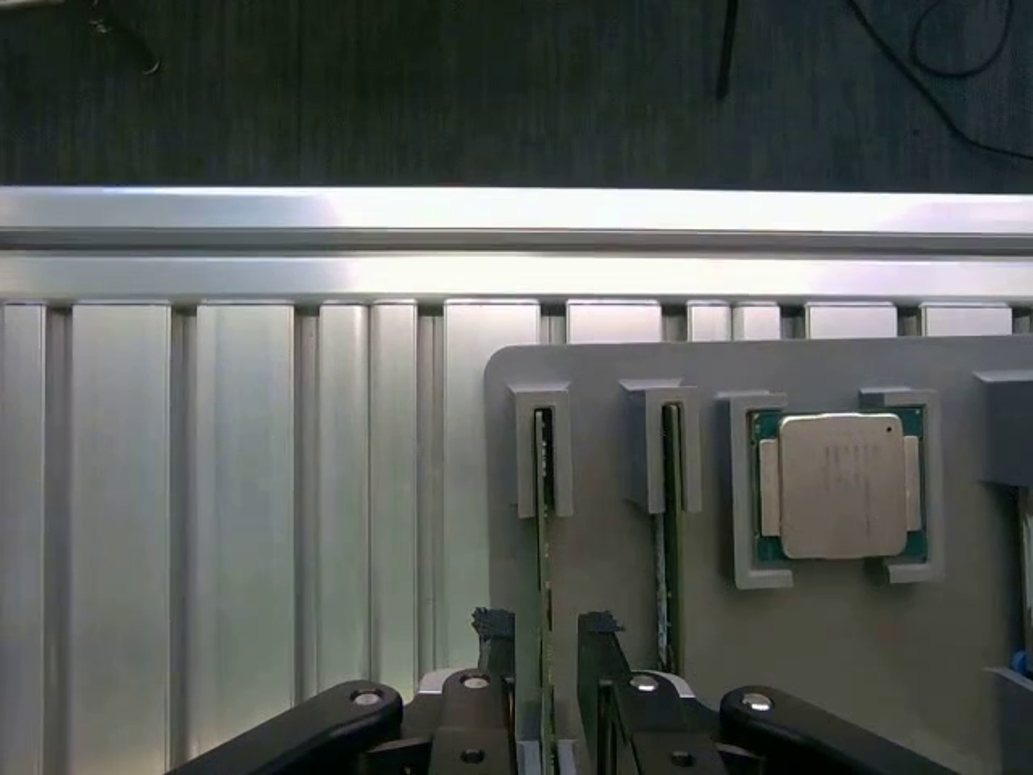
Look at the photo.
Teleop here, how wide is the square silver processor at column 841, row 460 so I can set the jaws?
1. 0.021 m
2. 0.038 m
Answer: 2.
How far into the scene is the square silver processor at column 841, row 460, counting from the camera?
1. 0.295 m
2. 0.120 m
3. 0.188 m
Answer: 3.
